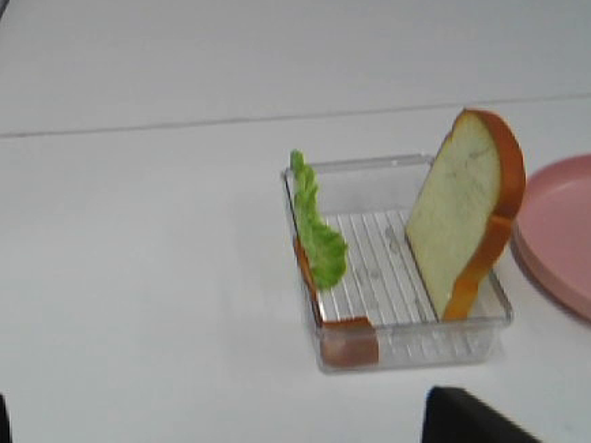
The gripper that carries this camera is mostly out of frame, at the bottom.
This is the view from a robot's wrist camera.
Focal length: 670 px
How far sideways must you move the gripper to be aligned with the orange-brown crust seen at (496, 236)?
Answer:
Right 7.5 inches
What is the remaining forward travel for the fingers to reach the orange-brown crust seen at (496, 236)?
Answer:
12.6 inches
